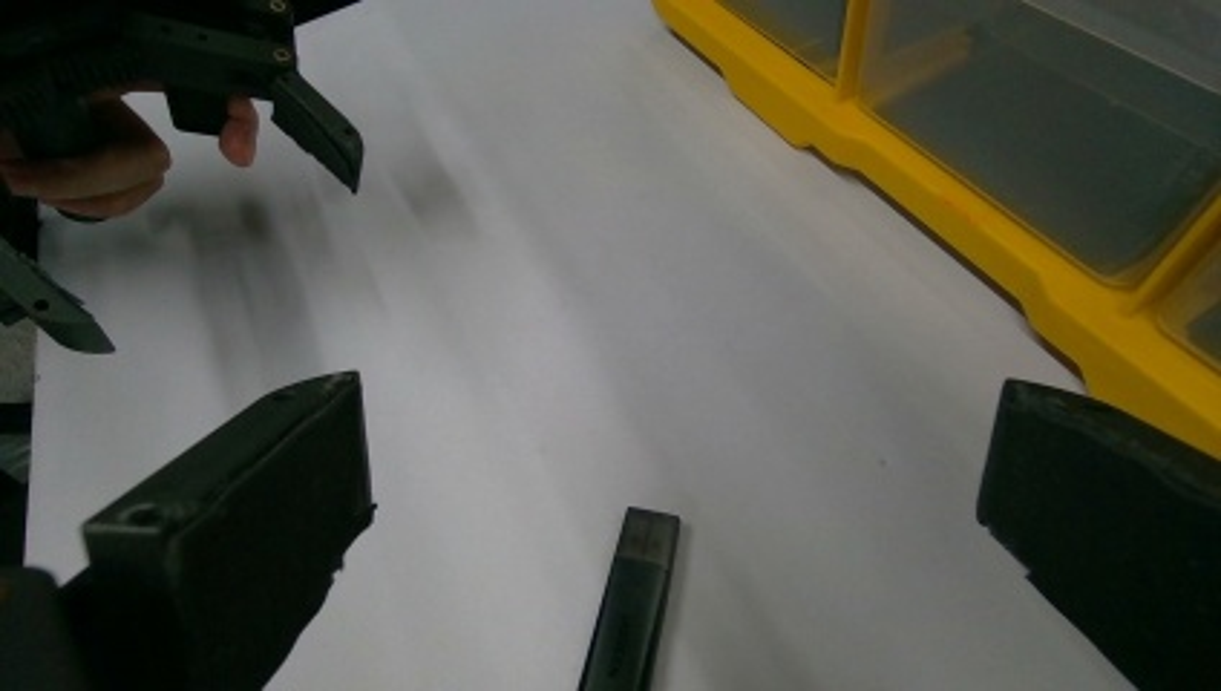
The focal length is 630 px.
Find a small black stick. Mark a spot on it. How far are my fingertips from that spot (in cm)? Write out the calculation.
Where the fingertips would meet: pixel (659, 381), depth ≈ 11.2 cm
Small black stick: pixel (632, 597), depth ≈ 16.8 cm
Ahead = object depth - fingertip depth = 16.8 - 11.2 = 5.6 cm
Right of the fingertips ≈ -0.3 cm
Down from the fingertips ≈ 6.1 cm
Total distance = sqrt(ahead^2 + right^2 + down^2) = sqrt(5.6^2 + (-0.3)^2 + 6.1^2) = 8.3 cm
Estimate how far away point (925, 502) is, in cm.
17.7
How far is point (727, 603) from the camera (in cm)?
17.1
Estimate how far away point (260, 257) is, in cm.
28.4
